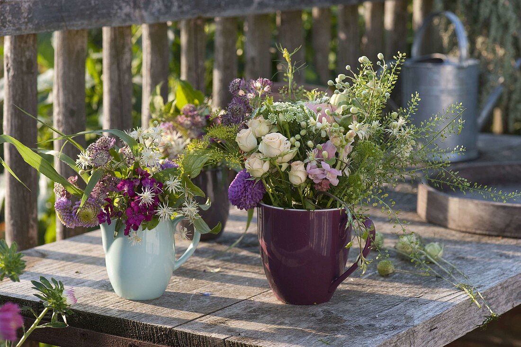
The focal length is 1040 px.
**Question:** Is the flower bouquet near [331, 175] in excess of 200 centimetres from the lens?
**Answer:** no

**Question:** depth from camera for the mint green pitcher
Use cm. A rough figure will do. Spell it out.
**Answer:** one hundred twenty-one centimetres

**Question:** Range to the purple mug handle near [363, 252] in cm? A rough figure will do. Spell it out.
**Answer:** one hundred nineteen centimetres

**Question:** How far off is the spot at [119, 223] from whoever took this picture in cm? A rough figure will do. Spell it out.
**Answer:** one hundred twenty centimetres

